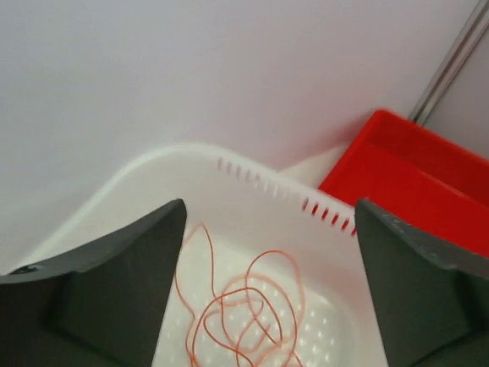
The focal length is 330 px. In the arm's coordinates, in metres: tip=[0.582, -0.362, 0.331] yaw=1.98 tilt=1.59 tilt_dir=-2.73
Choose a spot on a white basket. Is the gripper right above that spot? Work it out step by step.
White basket: pixel (255, 210)
Going straight down, the gripper lands at: (239, 355)
Offset right in the picture ~ 0.007 m
Offset up in the picture ~ 0.143 m
Picture right, in the arm's axes = (cos(yaw), sin(yaw)) = (cos(1.98), sin(1.98)) = (-0.398, 0.917)
Picture up, in the arm's axes = (-sin(yaw), cos(yaw)) = (-0.917, -0.398)
Move = offset right * picture right + offset up * picture up = 0.007 * (-0.398, 0.917) + 0.143 * (-0.917, -0.398) = (-0.134, -0.050) m
Target = tip + move = (0.582, -0.362) + (-0.134, -0.050) = (0.448, -0.412) m
Length of the move = sqrt((-0.134)**2 + (-0.050)**2) = 0.143 m
Lined up (within 0.02 m)? 0.143 >= 0.02, so no
